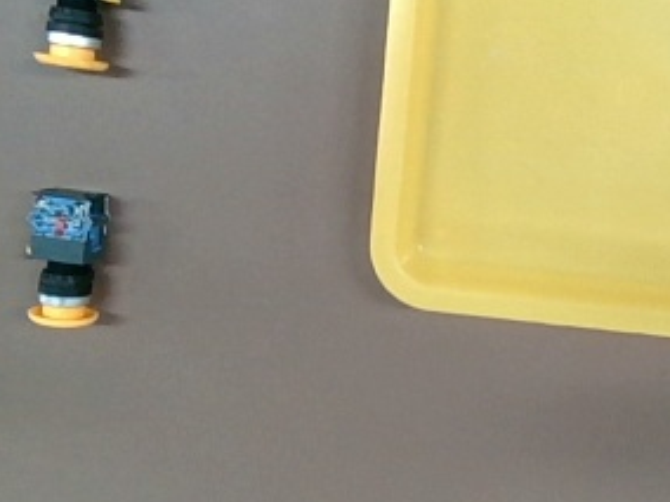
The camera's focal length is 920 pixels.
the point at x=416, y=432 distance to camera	56.4 cm
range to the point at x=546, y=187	51.7 cm
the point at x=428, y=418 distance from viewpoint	56.1 cm
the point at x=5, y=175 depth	57.4 cm
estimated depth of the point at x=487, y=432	55.6 cm
